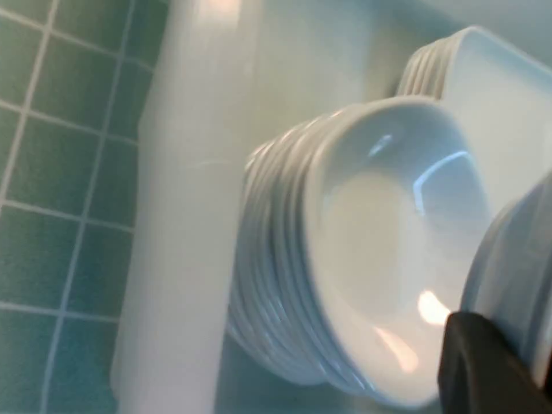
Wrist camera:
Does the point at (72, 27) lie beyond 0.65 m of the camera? no
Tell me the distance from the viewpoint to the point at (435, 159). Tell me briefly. The estimated depth of the point at (435, 159) from the camera is 0.255 m.
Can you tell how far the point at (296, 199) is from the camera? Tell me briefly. The point at (296, 199) lies at roughly 0.203 m from the camera.
